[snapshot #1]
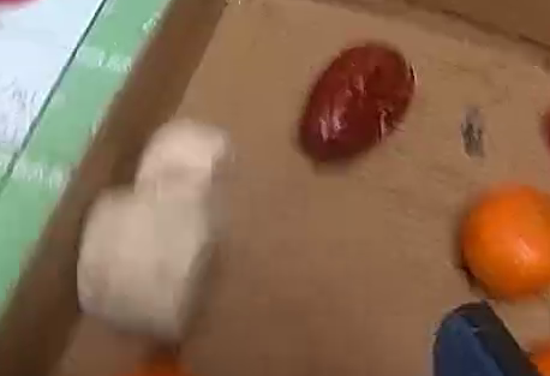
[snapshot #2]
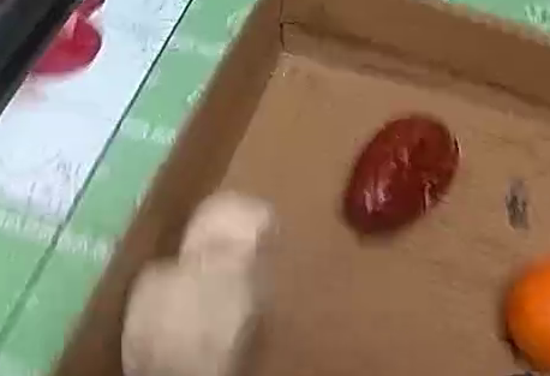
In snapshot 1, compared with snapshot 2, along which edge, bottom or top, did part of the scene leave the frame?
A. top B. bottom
A
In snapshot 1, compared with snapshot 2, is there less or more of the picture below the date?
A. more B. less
A
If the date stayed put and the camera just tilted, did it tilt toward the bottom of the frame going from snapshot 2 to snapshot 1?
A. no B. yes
B
